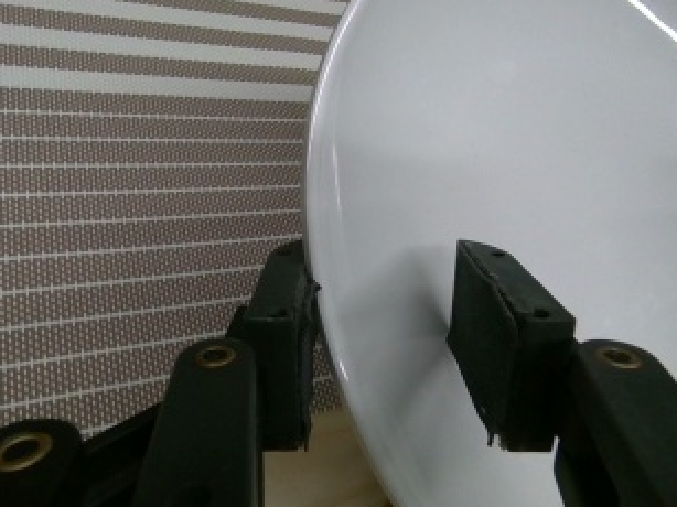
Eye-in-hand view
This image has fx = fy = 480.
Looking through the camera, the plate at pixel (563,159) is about 13.8 cm away.
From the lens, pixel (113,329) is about 17.4 cm away.
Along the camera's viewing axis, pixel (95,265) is 18.1 cm out.
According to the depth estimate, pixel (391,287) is 9.8 cm from the camera.
